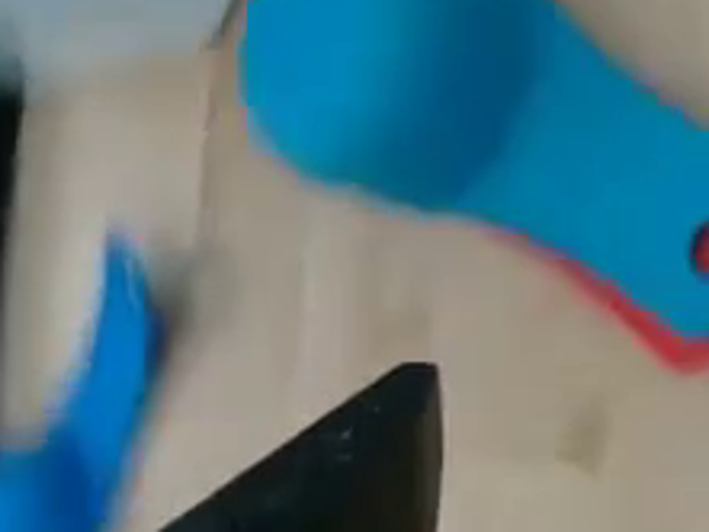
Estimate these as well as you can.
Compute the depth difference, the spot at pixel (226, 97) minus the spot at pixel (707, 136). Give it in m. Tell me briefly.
Roughly 0.129 m farther from the camera.
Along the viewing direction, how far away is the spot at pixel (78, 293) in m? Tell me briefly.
Roughly 0.350 m.
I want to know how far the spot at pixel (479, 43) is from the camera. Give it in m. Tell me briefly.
0.199 m.
